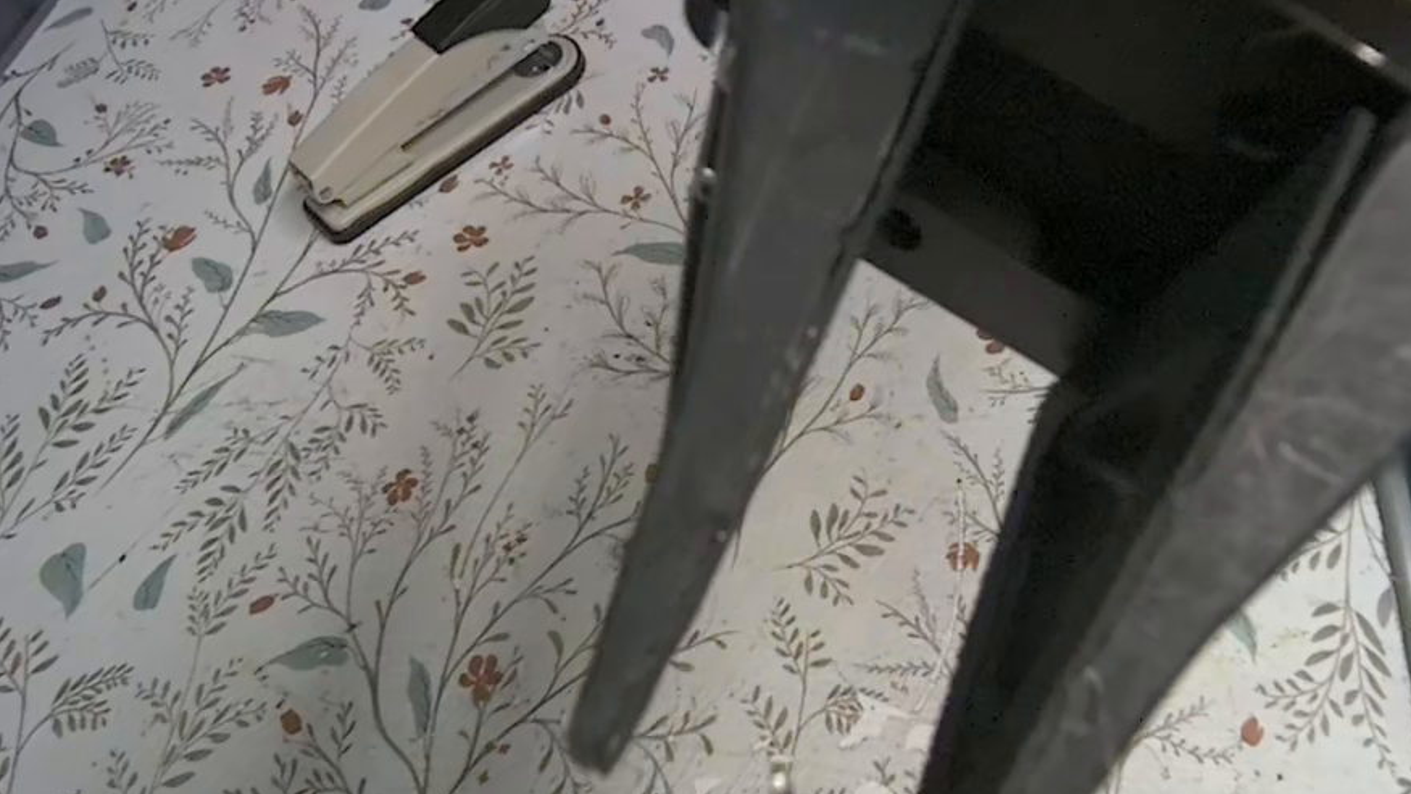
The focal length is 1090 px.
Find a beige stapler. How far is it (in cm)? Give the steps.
Position in the image: (481, 66)
Edges: (296, 186), (546, 11)
Apparent size = sqrt((546 - 296)^2 + (186 - 11)^2) = 305 px
Real size ≈ 14.5 cm
Distance from the camera = focal length * real size / apparent size = 1090 * 14.5 / 305 = 51.8 cm
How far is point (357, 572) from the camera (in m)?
0.418
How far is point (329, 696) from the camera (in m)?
0.391
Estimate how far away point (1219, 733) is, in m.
0.350
